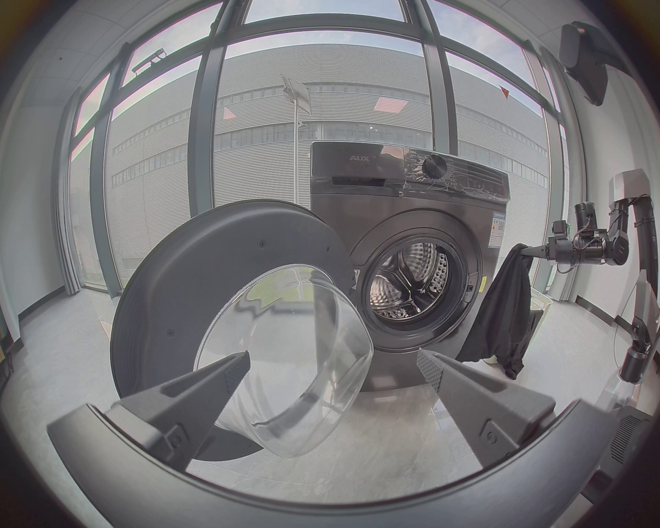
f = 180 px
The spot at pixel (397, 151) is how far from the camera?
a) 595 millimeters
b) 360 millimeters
b)
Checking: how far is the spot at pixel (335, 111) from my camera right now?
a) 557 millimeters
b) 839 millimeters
b)
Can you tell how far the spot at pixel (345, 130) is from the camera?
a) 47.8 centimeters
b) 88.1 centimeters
b)
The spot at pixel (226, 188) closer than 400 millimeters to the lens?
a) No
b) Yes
a)
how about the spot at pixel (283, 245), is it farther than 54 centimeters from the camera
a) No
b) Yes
a)
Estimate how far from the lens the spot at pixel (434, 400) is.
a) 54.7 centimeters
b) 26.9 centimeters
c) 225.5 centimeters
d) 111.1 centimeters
a)
